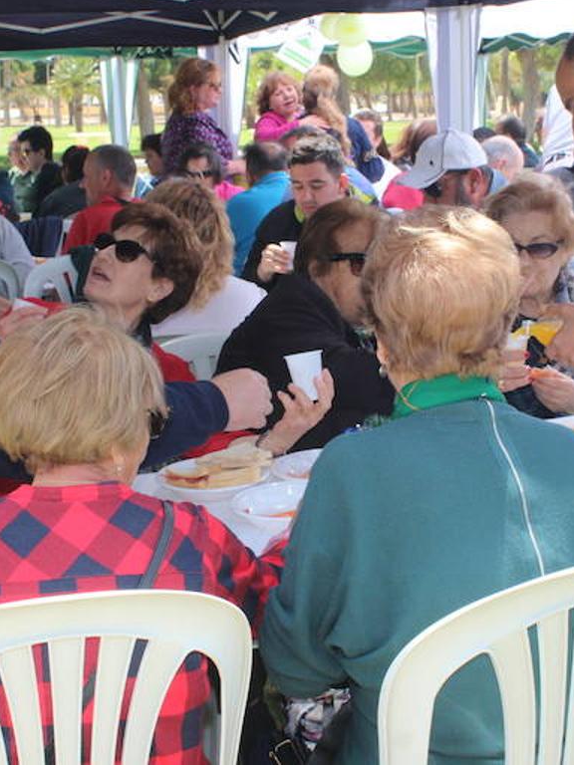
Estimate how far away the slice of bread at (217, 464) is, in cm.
248.6
